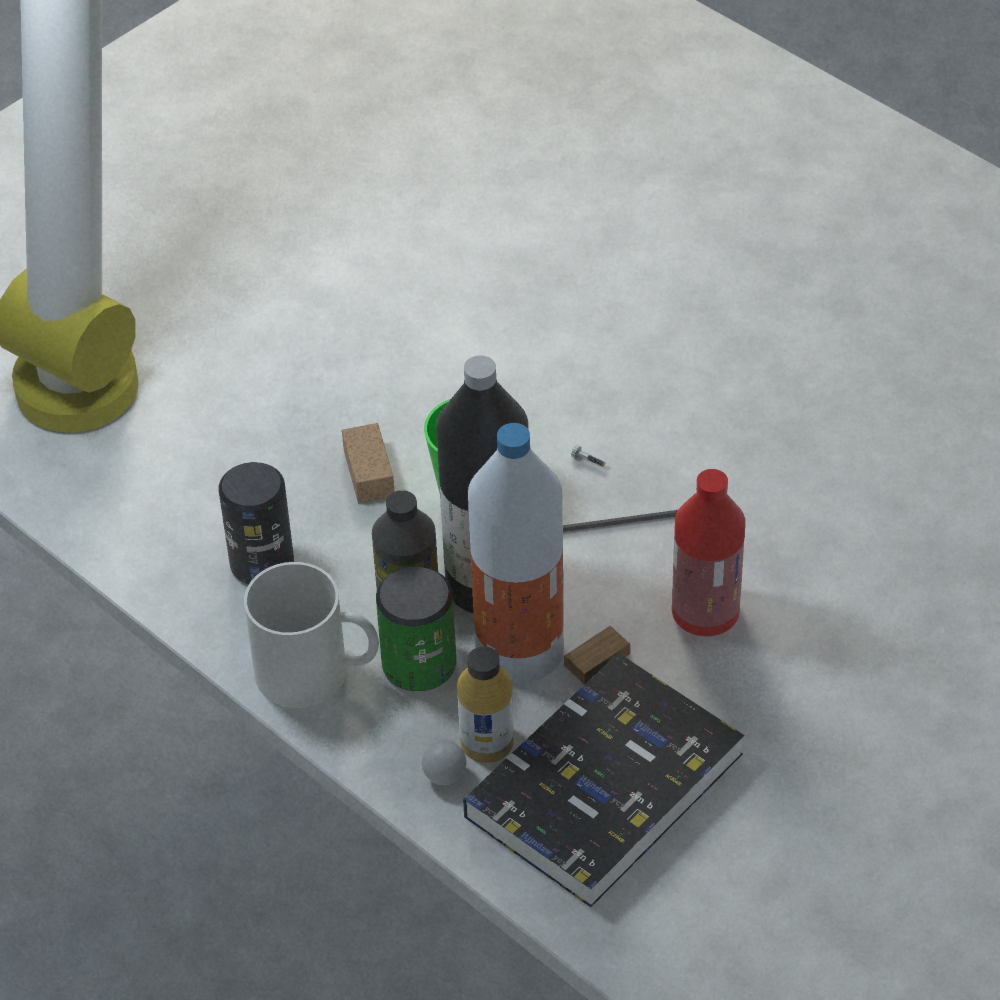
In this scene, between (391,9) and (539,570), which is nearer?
(539,570)

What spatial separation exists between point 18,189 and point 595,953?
48.62 inches

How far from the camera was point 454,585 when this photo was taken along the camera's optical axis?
2.713 metres

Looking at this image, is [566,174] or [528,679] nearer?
[528,679]

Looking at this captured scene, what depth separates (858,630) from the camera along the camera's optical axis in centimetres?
270.0

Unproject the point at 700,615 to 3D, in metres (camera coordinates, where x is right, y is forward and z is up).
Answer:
(0.198, 2.676, -0.114)

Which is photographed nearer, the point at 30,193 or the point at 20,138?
the point at 30,193

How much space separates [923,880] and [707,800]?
216mm

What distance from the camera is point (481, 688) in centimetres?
253.0

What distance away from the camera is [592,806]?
8.295 ft

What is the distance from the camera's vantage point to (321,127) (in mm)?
3229

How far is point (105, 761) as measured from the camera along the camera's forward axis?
12.341ft

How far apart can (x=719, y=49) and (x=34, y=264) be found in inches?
37.75

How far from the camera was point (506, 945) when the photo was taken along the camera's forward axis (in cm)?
354.8

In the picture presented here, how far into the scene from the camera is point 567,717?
2.598 metres

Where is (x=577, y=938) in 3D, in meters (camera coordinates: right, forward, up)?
(0.071, 2.469, -0.399)

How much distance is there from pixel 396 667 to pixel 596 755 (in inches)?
8.64
